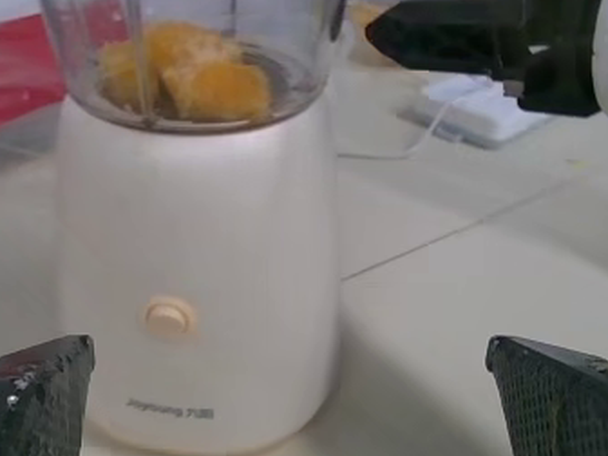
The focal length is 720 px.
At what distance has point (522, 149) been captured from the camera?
23.51 inches

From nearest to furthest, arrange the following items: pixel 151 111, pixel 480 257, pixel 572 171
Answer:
pixel 151 111 → pixel 480 257 → pixel 572 171

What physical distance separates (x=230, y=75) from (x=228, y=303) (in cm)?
8.3

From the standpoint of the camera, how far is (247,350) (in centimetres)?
27.9

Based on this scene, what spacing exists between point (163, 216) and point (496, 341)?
171 mm

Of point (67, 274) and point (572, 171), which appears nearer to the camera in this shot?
point (67, 274)

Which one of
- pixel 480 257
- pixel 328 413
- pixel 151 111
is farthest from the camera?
pixel 480 257

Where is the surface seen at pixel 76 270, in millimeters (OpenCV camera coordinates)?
(-91, 17, 278)

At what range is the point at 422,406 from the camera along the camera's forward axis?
339mm

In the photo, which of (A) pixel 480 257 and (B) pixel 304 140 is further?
(A) pixel 480 257

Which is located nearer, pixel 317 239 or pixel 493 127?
pixel 317 239

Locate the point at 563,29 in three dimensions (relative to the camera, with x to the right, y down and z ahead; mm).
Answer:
(86, -66, 256)

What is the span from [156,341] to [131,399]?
0.034 metres

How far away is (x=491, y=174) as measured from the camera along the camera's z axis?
554 millimetres

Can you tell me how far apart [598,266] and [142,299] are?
30.8 centimetres

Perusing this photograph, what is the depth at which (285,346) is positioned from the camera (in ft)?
0.944

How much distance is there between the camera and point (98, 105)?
0.258 m

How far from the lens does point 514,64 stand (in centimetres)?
27.5

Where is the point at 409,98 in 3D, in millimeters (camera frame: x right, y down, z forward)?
(92, -114, 667)

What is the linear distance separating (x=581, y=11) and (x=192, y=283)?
0.160 meters

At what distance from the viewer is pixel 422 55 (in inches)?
12.12

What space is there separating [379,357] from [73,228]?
0.172 metres

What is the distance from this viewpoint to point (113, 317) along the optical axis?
27.4 cm
